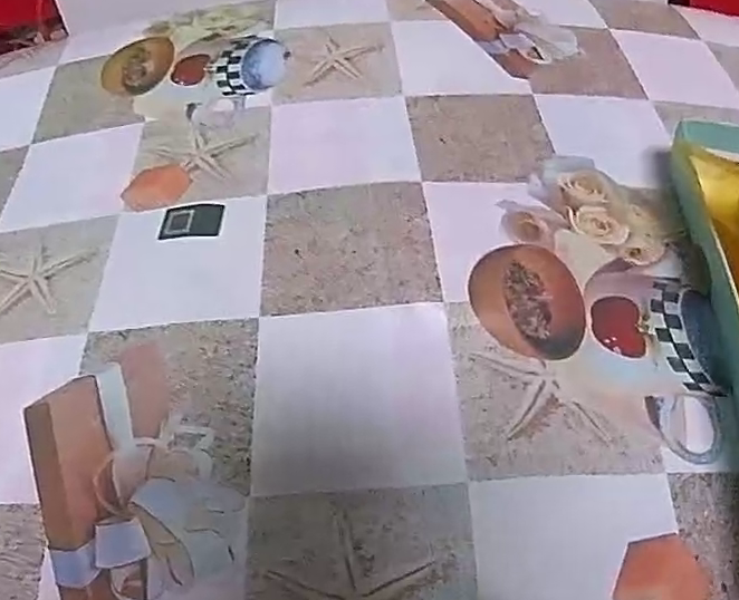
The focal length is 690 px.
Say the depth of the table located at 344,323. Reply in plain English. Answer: The image puts the table located at 344,323 at a depth of 225 mm.
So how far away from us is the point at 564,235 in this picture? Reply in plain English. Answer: The point at 564,235 appears at a camera distance of 251 mm.
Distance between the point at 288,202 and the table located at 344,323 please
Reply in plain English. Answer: A straight line from the point at 288,202 to the table located at 344,323 would be 68 mm long.
